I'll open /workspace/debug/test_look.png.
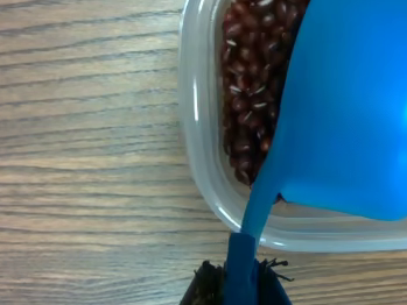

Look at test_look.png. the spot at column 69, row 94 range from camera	196 millimeters.
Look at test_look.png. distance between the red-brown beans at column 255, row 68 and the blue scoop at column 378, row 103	61 millimeters.
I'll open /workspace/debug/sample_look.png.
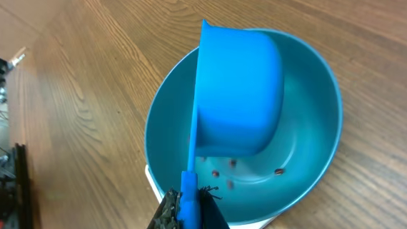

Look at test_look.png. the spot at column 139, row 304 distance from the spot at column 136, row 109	115 millimeters.
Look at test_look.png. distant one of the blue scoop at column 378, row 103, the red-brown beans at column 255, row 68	The red-brown beans.
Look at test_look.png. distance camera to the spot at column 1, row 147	204 millimeters.
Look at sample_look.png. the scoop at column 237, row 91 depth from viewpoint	114 millimeters.
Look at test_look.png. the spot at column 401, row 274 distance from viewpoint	218 millimeters.
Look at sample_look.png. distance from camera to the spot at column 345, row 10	287 millimeters.
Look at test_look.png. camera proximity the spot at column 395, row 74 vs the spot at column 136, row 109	The spot at column 395, row 74.
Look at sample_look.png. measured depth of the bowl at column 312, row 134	222 millimeters.
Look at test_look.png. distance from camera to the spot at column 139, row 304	226 millimeters.
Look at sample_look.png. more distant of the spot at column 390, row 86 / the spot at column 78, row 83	The spot at column 78, row 83.
